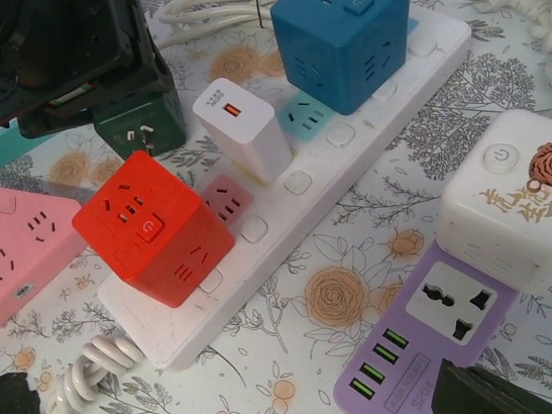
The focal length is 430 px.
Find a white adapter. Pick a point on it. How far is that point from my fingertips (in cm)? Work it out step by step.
Where the fingertips would meet: pixel (244, 396), depth ≈ 9.5 cm
White adapter: pixel (235, 114), depth ≈ 25.0 cm
Ahead = object depth − fingertip depth = 25.0 − 9.5 = 15.5 cm
Right of the fingertips ≈ -0.2 cm
Down from the fingertips ≈ -10.7 cm
Straight-line distance = √(ahead² + right² + down²) = √(15.5² + (-0.2)² + (-10.7)²) = 18.8 cm
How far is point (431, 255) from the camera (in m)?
0.236
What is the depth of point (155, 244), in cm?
22.2
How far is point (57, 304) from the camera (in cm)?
33.6
